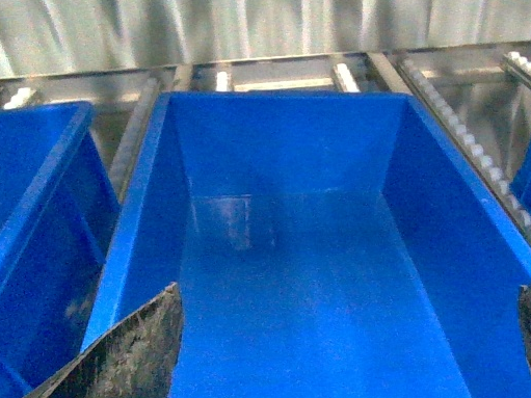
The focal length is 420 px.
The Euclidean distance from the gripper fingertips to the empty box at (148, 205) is 35 cm.
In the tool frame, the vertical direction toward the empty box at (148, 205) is down.
